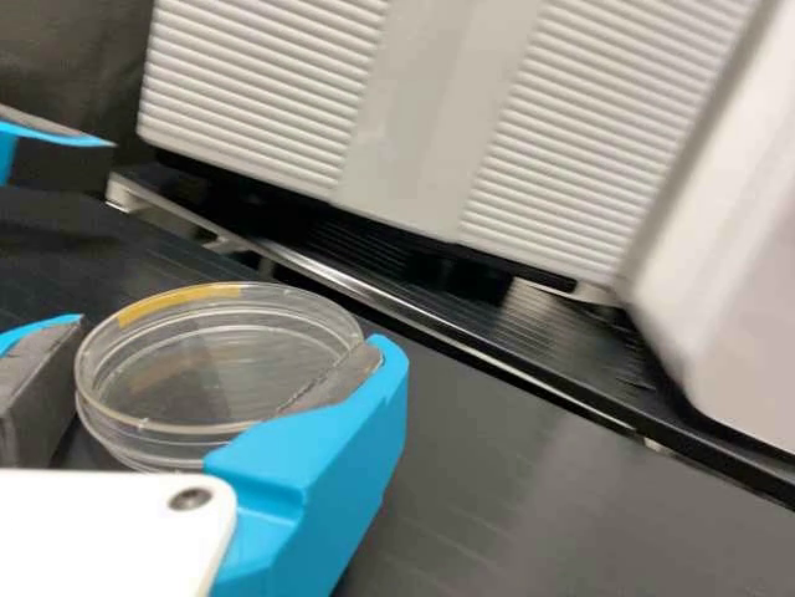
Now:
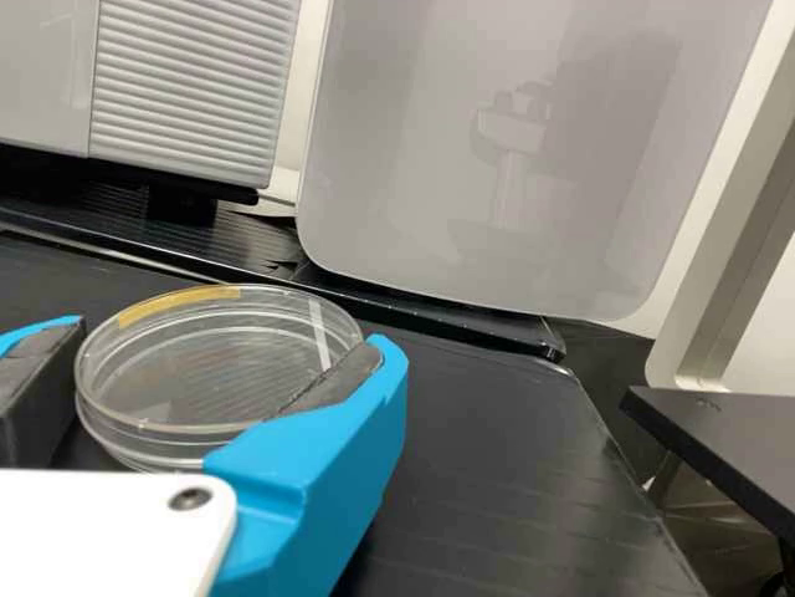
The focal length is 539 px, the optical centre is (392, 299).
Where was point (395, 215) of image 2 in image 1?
[785, 402]
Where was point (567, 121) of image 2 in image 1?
out of view
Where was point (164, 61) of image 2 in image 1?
[545, 178]
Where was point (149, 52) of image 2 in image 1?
[535, 169]
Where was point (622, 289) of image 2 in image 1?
out of view
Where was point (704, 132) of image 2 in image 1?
out of view
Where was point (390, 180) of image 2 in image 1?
out of view
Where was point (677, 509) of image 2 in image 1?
out of view
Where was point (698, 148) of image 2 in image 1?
out of view
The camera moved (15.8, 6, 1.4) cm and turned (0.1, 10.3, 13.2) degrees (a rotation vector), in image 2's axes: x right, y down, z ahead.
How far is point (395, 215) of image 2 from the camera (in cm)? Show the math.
Match in image 1: (785, 402)
Lens distortion: small
With the camera's turn undone = (785, 402) rotated by (-0.1, -10.3, -13.2) degrees = (664, 320)
Shift in x = 664 − 395 = 269 px
Pixels from centre = 664 − 392 = 272 px
Depth = (focal length × move right − pixels from centre × move ahead) ÷ shift = (539 × 15.8 − 272 × 1.4) ÷ 269 = (8516.2 − 380.8) ÷ 269 = 8135.4 ÷ 269 = 30.2 cm
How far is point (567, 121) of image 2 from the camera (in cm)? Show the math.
Match in image 1: out of view, so can't triangulate
Depth ≈ 29.0 cm
